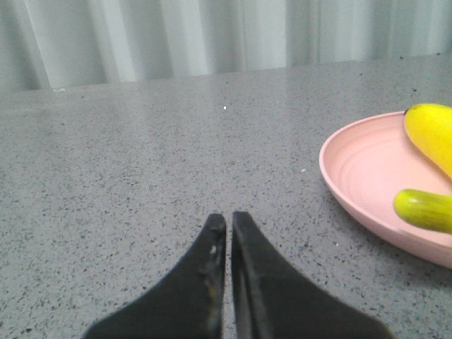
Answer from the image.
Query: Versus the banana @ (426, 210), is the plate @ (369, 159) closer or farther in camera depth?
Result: Farther
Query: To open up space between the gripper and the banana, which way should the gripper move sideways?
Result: Left
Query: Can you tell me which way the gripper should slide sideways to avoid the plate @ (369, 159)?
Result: Left
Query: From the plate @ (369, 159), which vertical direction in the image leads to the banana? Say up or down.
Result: Down
